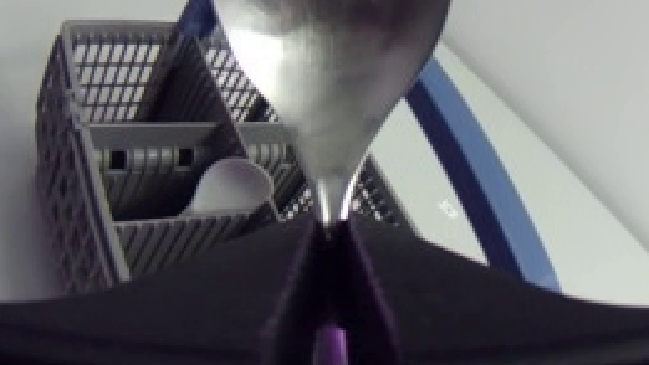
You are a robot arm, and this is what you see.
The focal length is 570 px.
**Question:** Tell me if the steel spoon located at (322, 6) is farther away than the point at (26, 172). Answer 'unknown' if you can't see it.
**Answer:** No

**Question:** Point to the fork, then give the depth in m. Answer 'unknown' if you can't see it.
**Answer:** unknown

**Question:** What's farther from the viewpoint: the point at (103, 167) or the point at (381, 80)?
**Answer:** point at (103, 167)

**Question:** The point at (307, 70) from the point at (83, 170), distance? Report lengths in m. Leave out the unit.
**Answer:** 0.162

